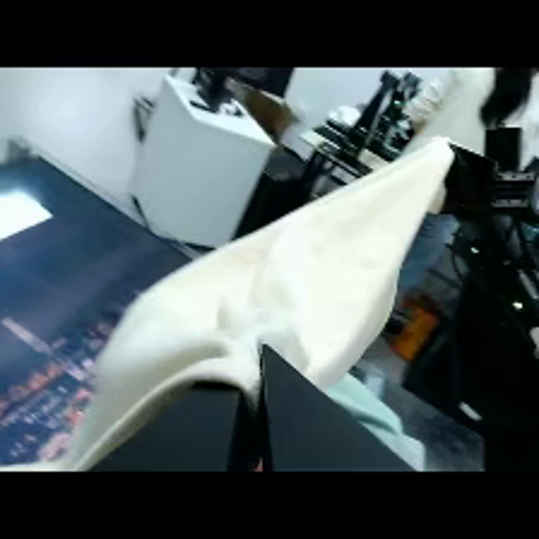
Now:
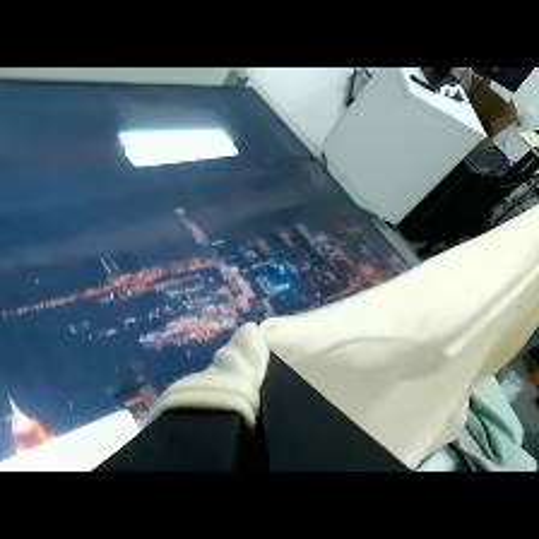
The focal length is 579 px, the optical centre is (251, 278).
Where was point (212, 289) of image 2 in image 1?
[70, 397]
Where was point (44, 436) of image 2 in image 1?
out of view
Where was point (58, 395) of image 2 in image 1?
out of view
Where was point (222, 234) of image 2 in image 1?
[61, 332]
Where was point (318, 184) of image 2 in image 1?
[140, 245]
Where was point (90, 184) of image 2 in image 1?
out of view
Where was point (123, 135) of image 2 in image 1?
out of view
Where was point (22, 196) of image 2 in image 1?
out of view
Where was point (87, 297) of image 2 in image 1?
out of view
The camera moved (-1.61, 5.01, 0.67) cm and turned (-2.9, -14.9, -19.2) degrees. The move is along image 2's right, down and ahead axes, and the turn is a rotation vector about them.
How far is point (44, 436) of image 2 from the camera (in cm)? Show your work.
Same point in image 1: out of view, so can't triangulate
Estimated depth: about 60.1 cm
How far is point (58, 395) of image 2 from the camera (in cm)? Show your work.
Same point in image 1: out of view, so can't triangulate
Estimated depth: about 64.3 cm
